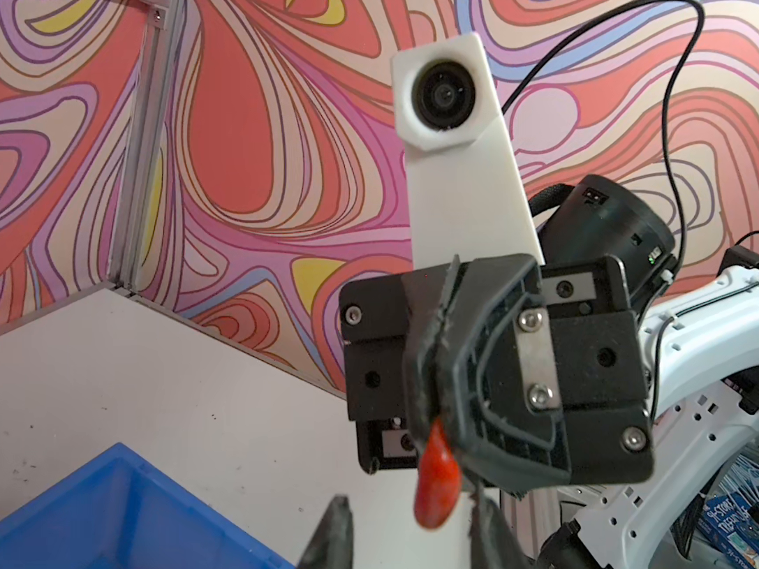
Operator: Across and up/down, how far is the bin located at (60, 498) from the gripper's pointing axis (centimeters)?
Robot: 26.7 centimeters to the left, 23.0 centimeters down
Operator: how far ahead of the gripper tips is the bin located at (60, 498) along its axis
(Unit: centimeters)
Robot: Approx. 18.1 centimeters
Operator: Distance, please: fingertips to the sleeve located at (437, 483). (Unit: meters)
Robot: Approx. 0.013 meters
